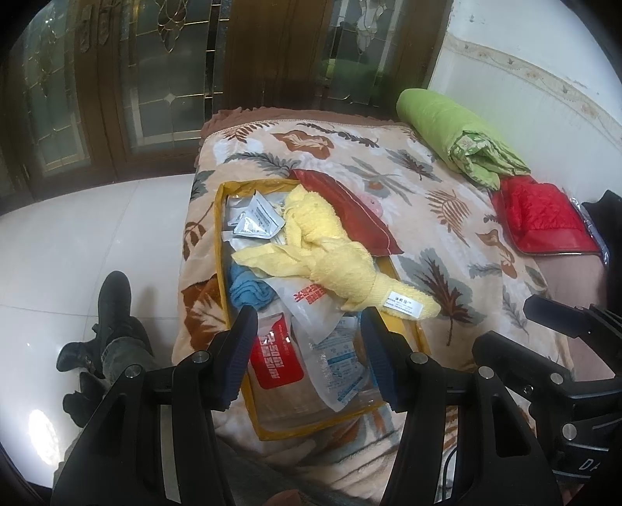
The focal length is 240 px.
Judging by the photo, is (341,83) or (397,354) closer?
(397,354)

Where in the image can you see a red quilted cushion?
[540, 214]

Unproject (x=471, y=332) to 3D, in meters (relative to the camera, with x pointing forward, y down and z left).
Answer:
(0.275, 0.112, -0.237)

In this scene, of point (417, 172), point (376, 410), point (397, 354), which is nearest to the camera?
point (397, 354)

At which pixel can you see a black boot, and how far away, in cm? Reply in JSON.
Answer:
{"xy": [113, 308], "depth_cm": 41.0}

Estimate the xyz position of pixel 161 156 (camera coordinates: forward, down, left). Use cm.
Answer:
(97.6, -50.0, 74.5)

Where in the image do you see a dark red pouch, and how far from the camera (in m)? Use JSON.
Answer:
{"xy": [350, 210], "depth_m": 0.255}

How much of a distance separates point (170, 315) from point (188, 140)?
83.5 cm

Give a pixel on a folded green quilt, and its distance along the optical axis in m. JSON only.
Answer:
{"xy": [455, 132], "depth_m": 0.472}

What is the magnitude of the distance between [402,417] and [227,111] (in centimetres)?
80.4

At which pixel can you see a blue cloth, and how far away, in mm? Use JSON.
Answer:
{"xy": [247, 286], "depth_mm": 207}

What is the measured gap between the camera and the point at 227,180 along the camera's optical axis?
15.04 inches

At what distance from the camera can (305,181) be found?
293 mm

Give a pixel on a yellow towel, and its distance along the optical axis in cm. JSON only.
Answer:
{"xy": [331, 253], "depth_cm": 19.9}

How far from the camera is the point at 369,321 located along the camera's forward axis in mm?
109

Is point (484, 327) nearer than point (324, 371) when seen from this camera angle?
No

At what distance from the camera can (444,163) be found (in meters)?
0.576

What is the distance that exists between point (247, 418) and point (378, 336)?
7.01 inches

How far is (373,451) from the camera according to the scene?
168mm

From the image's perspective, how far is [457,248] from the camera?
389mm

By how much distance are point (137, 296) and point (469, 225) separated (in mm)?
975

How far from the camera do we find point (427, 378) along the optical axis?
0.215 ft

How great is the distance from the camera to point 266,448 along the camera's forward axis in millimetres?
169
